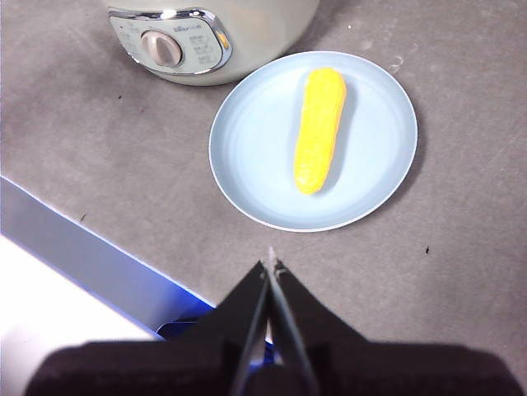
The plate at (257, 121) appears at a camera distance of 0.401 metres.
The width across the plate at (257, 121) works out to 0.200 metres.
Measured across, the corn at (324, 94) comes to 0.034 metres.
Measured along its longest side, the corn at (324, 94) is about 0.126 metres.
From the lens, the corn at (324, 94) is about 0.353 metres away.
